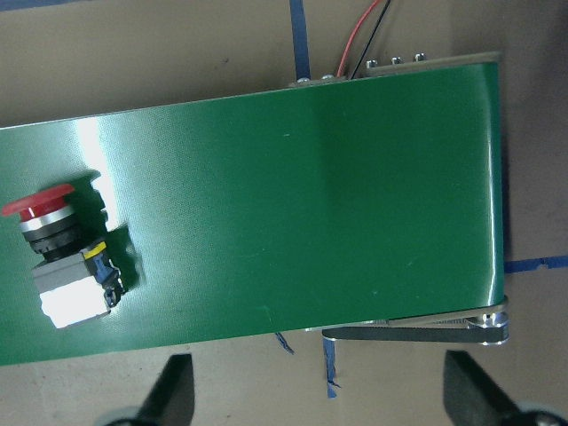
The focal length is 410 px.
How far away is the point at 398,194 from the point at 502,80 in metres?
0.138

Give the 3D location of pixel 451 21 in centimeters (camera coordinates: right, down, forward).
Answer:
(11.9, -13.8, 29.7)

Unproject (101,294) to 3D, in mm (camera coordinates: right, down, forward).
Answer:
(-107, 47, 239)

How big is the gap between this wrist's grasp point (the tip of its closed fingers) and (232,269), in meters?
0.111

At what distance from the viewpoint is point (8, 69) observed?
0.301 metres

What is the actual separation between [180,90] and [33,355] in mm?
207

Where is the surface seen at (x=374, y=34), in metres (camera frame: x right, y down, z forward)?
(0.064, -0.129, 0.298)

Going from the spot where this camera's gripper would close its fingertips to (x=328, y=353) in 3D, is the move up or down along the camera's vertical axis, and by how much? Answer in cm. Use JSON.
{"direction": "down", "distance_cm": 6.1}

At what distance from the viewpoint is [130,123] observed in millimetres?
241

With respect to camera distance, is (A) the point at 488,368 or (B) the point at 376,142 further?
(A) the point at 488,368

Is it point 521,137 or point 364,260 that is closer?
point 364,260

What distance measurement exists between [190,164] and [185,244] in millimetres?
50

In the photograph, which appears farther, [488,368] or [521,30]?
[488,368]

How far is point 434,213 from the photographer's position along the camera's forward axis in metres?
0.254

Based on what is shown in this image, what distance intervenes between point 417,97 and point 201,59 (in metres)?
0.158

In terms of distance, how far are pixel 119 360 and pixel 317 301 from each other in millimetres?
196

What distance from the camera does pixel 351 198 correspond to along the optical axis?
251mm

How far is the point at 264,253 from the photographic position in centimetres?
25.8

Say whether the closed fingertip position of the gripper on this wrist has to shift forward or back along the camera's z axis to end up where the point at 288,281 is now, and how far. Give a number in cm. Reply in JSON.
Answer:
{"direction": "forward", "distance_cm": 10.1}

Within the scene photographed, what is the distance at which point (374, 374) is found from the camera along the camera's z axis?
35.4 centimetres

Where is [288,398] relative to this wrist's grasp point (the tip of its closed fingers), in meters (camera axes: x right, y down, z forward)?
(-0.009, 0.103, 0.197)

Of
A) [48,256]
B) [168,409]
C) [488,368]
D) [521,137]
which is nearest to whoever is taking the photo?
[168,409]

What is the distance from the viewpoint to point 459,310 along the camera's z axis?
0.263 metres

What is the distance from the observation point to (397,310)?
263 millimetres

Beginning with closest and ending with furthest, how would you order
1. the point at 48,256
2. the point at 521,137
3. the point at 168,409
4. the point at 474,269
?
the point at 168,409, the point at 48,256, the point at 474,269, the point at 521,137

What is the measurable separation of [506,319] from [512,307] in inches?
3.39

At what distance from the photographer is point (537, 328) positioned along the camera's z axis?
34.6cm
